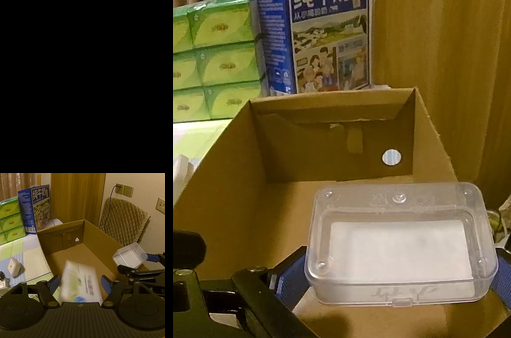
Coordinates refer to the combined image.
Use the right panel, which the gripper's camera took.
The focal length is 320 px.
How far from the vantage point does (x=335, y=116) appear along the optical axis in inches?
15.55

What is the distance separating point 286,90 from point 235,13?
0.591ft

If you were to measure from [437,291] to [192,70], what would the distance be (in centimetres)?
64.2

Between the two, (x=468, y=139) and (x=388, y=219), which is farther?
(x=468, y=139)

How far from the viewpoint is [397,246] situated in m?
0.131

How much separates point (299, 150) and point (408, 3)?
0.437 metres

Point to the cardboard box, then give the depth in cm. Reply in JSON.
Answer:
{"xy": [227, 177], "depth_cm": 32.9}

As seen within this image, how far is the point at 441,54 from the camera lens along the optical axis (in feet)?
2.278

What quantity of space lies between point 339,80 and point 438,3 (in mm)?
278

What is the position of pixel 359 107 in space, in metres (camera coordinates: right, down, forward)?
(0.020, -0.074, 0.387)

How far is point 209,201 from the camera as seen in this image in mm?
283

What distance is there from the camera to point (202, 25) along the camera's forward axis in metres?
0.539

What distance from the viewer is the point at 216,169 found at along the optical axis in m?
0.305

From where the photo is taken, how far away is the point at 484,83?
730 millimetres

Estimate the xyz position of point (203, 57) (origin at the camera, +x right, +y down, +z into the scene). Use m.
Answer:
(-0.280, -0.216, 0.580)

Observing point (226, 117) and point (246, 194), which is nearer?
point (246, 194)

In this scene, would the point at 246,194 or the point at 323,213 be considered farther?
the point at 246,194

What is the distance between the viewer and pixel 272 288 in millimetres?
94
